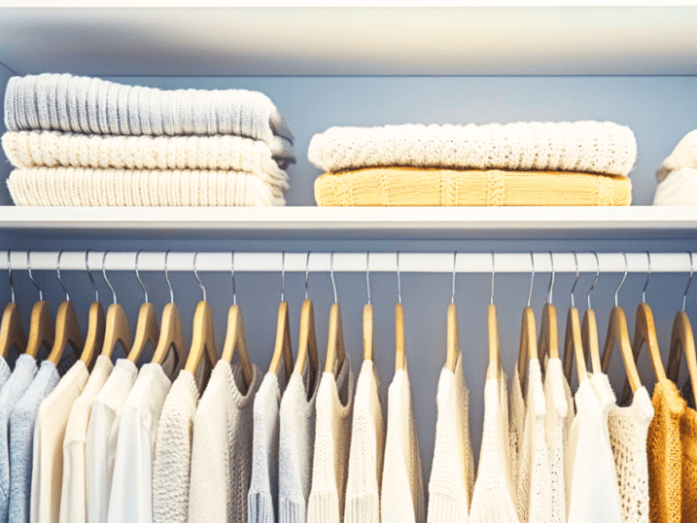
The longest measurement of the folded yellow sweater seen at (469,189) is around 34.1 centimetres.
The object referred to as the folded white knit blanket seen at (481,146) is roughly 35.0 centimetres long.
